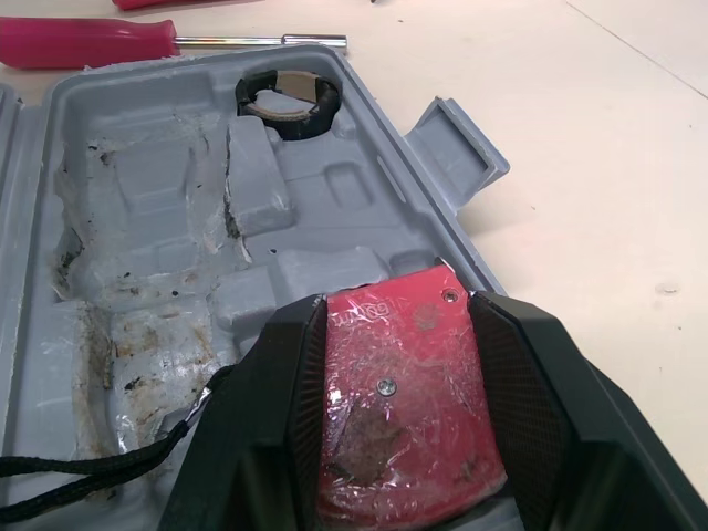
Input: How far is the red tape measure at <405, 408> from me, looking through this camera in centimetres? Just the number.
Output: 9.1
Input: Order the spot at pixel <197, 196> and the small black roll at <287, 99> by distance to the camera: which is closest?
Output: spot at pixel <197, 196>
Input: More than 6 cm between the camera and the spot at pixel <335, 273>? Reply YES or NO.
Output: YES
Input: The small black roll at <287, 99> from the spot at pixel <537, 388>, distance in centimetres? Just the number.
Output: 16.7
